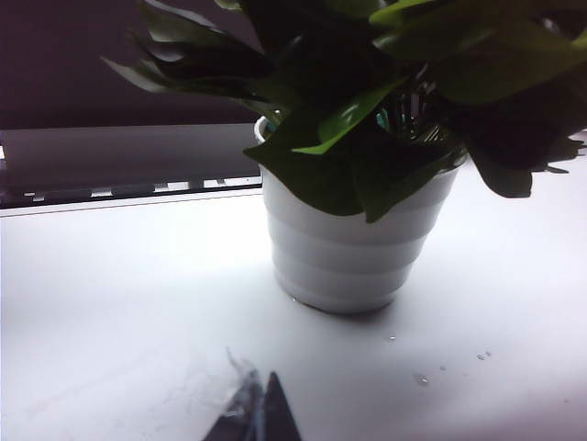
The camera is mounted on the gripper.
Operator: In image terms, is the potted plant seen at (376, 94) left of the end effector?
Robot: Nope.
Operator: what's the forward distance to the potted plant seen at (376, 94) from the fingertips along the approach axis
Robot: Around 10.4 centimetres to go.
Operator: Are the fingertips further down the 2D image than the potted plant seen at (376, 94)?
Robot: Yep.
